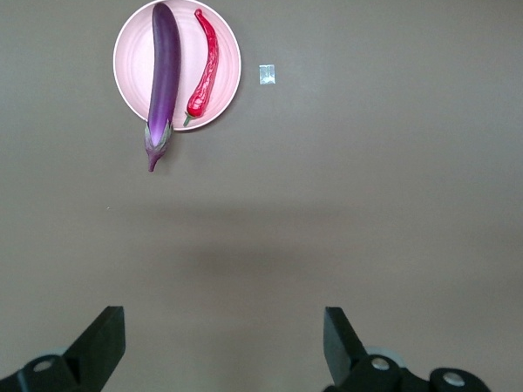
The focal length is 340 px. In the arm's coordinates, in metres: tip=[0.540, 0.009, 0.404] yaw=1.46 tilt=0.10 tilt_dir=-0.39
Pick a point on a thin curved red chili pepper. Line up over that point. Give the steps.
Thin curved red chili pepper: at (198, 100)
Going straight down, the gripper lands at: (247, 180)
Error right in the image ≈ -0.073 m
Error up in the image ≈ 0.131 m
Image right, in the arm's axes = (cos(yaw), sin(yaw)) = (cos(1.46), sin(1.46)) = (0.111, 0.994)
Image up, in the arm's axes = (-sin(yaw), cos(yaw)) = (-0.994, 0.111)
Move = error right · image right + error up · image up = -0.073 · (0.111, 0.994) + 0.131 · (-0.994, 0.111) = (-0.138, -0.058) m
Target = tip + move = (0.540, 0.009) + (-0.138, -0.058) = (0.402, -0.049) m
Length of the move = √((-0.138)² + (-0.058)²) = 0.150 m
Lined up to begin with (within 0.02 m)? 0.150 ≥ 0.02, so no
